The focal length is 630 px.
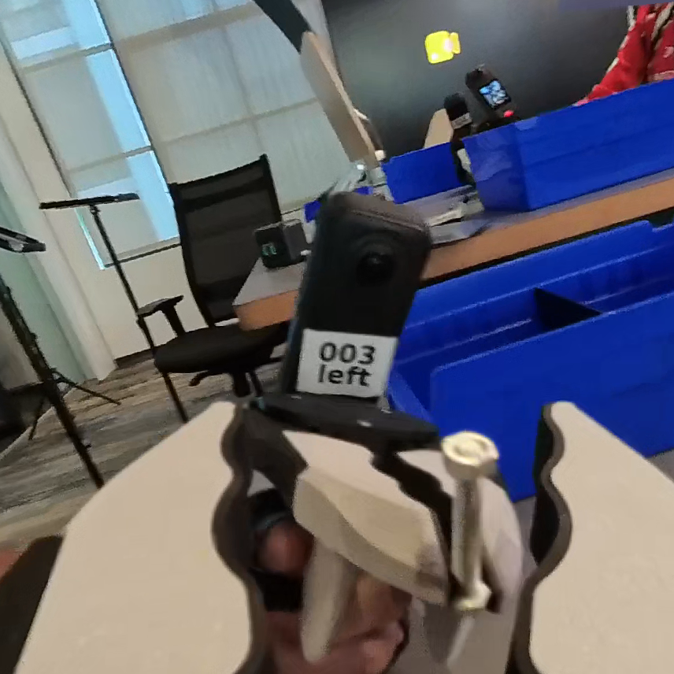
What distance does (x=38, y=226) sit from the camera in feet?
15.750

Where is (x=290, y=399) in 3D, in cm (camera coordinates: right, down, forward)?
(-1.6, 2.8, 25.1)

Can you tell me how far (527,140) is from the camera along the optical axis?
79.3cm

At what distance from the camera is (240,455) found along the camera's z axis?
0.117 m

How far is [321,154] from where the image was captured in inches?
201.56

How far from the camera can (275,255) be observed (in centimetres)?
103.1

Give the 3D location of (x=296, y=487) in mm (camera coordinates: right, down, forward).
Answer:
(-10, 43, 172)

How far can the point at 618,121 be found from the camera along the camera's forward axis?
2.627 feet

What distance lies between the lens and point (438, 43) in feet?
12.521

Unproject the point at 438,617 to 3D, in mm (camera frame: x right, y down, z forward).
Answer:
(33, 90, 185)

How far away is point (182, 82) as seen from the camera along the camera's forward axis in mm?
5004

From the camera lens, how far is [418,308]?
0.540 m
